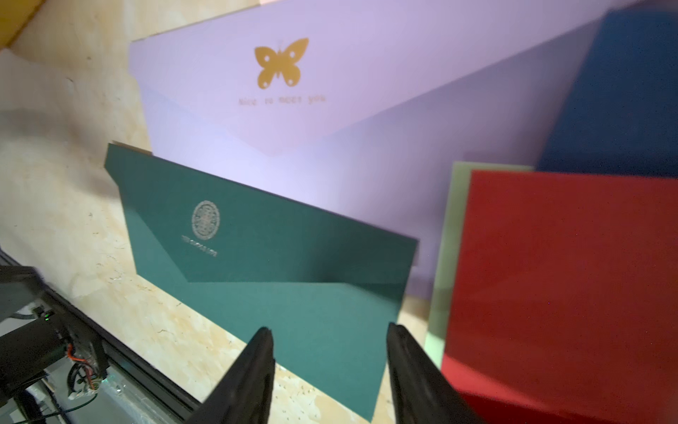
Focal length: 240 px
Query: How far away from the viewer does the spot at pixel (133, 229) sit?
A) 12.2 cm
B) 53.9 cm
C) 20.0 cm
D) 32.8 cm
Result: C)
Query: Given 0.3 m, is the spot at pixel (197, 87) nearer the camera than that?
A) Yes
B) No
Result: A)
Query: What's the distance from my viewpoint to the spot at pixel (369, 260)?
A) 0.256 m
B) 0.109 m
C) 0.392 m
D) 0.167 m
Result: B)
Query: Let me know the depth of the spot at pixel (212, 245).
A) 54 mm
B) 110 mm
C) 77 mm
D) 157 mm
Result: D)
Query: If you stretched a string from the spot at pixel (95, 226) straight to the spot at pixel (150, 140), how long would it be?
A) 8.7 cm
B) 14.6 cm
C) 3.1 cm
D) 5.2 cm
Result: B)
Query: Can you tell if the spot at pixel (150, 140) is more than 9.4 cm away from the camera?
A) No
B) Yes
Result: B)
